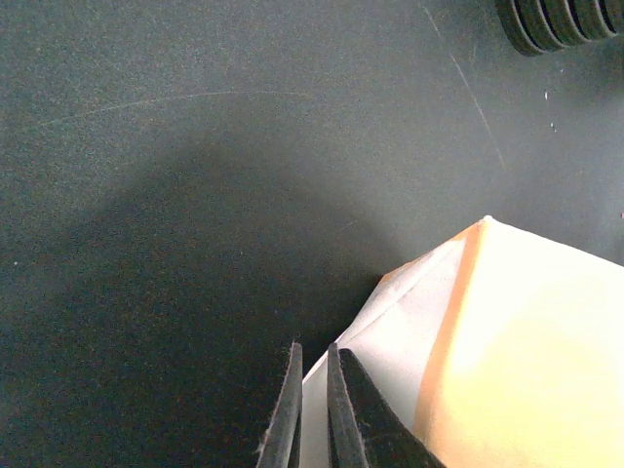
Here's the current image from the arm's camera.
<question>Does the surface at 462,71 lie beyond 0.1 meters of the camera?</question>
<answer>Yes</answer>
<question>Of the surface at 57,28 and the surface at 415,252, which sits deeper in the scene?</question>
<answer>surface at 415,252</answer>
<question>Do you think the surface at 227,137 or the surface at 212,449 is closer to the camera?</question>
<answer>surface at 212,449</answer>
